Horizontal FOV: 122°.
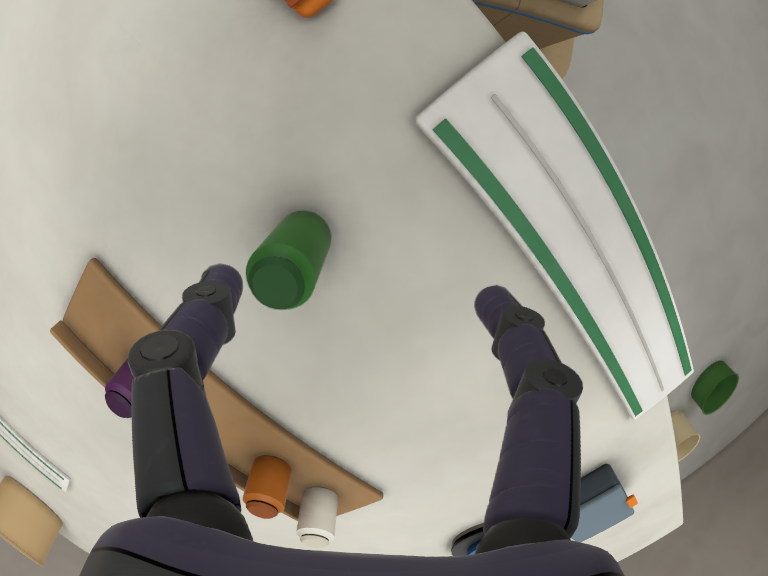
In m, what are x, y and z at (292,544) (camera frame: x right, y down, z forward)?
(-0.187, 0.524, 0.593)

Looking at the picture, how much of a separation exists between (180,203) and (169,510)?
1.012 feet

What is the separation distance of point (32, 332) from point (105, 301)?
23.5 centimetres

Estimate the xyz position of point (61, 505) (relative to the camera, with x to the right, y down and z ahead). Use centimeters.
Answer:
(-105.2, 70.9, 68.3)

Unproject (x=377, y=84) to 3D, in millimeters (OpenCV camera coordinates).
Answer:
(-5, -157, 249)

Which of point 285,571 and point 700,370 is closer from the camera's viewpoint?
point 285,571

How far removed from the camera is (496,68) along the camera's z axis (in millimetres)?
231

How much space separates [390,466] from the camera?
1.480 feet

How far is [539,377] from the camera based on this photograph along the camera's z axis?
0.088m

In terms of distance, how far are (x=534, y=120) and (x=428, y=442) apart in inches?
14.95

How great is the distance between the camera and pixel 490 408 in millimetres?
401

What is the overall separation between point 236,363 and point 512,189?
32.7cm

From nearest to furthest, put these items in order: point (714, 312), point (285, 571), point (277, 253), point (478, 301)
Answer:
point (285, 571)
point (478, 301)
point (277, 253)
point (714, 312)

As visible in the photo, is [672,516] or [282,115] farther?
[672,516]

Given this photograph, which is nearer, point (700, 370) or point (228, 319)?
point (228, 319)

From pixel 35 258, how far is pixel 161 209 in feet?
0.785

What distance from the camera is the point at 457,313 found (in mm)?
341

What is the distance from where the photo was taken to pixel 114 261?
1.025 ft

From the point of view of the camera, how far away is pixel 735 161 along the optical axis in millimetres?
938

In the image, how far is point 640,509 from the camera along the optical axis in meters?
0.603

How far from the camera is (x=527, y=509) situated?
5.3 centimetres

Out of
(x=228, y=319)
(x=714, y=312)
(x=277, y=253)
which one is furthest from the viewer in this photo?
(x=714, y=312)

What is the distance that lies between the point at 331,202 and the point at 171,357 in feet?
0.759
